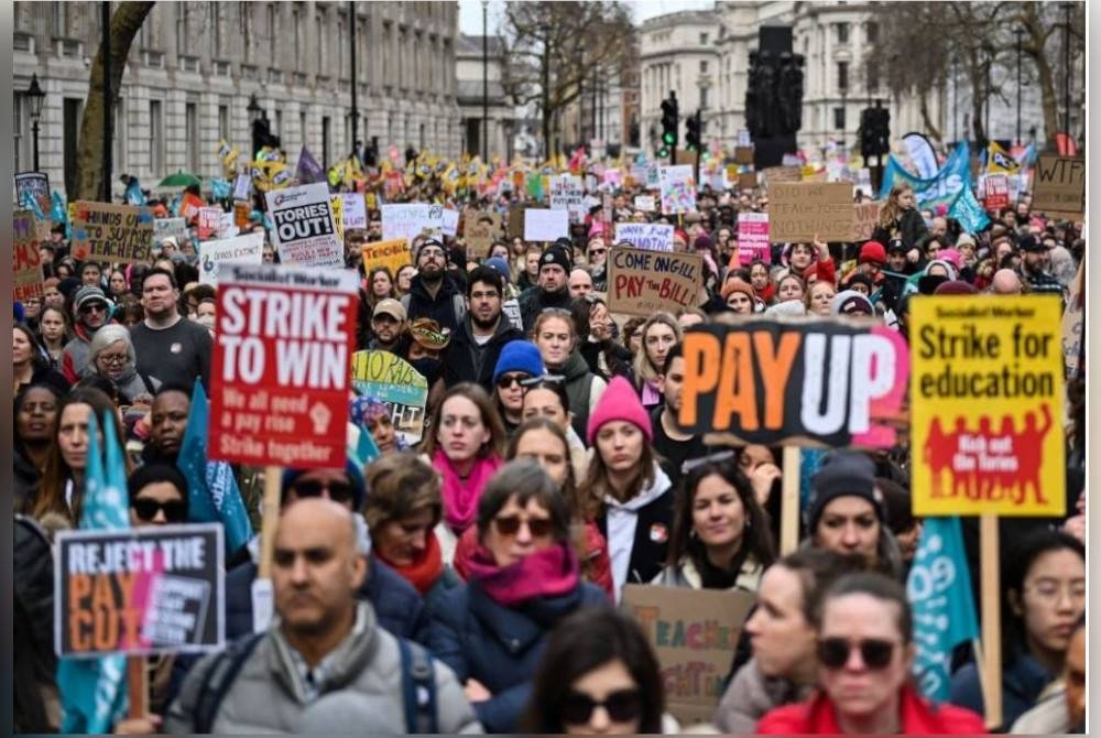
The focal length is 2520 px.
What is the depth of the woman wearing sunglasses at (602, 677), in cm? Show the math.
Edges: (532, 686), (665, 686)
Real size: about 26.3 cm
Size in the image = 665 - 532 = 133 px
Distance = focal length * real size / size in the image = 2520 * 26.3 / 133 = 498.3 cm
